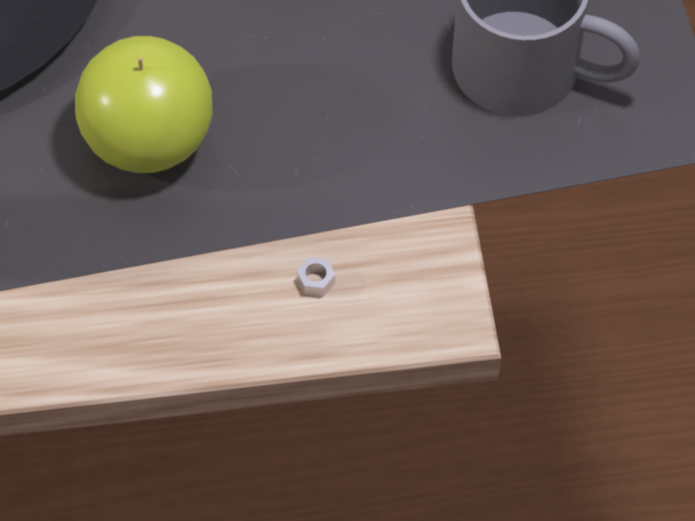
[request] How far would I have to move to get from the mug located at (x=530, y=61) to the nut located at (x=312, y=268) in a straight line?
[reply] 0.17 meters
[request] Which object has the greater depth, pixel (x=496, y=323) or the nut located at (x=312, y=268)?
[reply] pixel (x=496, y=323)
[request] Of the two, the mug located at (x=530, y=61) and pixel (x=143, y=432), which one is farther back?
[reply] pixel (x=143, y=432)
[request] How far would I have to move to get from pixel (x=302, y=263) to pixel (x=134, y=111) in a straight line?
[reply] 0.13 meters
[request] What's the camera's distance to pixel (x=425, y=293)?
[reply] 1.68 meters
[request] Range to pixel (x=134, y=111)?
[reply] 1.66 meters
